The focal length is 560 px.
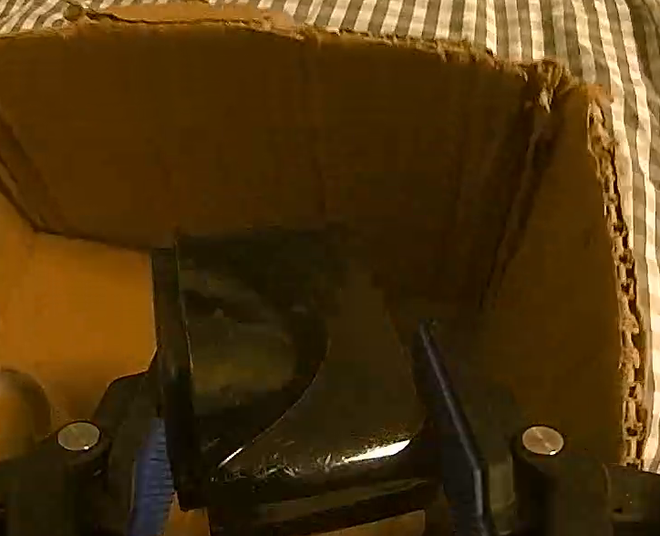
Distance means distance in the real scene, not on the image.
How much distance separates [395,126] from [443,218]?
4.9cm

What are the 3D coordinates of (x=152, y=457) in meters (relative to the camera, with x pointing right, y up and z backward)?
(-0.028, -0.032, -0.085)

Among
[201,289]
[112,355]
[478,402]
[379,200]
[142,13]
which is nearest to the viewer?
[478,402]

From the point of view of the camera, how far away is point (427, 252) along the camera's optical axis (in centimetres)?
23.8

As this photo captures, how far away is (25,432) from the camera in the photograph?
0.246 meters

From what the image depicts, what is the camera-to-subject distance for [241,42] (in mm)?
169

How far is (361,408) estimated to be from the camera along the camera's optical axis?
101 millimetres

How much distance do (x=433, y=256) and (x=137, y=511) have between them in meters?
0.185

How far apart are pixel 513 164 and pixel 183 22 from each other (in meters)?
0.121

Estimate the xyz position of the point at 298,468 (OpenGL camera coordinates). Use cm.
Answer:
(-0.5, -3.5, -9.4)

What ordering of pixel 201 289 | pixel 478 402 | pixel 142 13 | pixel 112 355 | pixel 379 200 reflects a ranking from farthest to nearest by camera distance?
pixel 112 355 > pixel 379 200 > pixel 142 13 > pixel 201 289 > pixel 478 402

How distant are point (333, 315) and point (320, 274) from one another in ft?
0.036

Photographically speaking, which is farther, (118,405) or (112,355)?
(112,355)

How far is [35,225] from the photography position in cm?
29.9

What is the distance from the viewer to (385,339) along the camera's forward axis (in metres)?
0.111

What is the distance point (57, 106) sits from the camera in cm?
20.8

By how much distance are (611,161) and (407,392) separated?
82mm

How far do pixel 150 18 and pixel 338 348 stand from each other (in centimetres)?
13.6

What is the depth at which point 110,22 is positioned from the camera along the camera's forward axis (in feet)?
0.572

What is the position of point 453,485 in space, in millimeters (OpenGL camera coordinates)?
(20, -37, -88)

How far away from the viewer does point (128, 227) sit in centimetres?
27.6

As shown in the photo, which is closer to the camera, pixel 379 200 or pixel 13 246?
pixel 379 200
